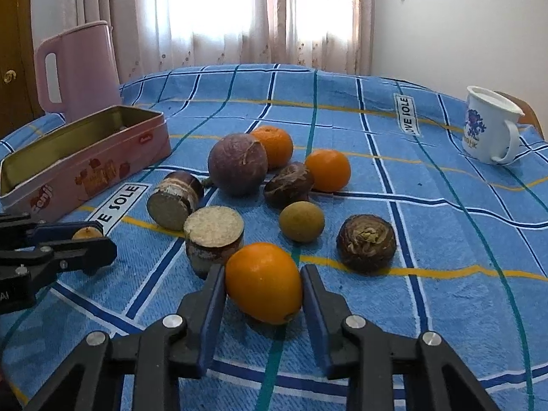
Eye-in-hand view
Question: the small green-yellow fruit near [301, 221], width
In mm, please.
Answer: 30 mm

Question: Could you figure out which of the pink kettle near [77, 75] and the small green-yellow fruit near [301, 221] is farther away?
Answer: the pink kettle

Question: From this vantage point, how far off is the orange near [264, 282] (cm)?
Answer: 10.3 cm

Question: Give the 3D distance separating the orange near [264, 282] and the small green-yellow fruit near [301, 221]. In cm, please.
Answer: 6.4 cm

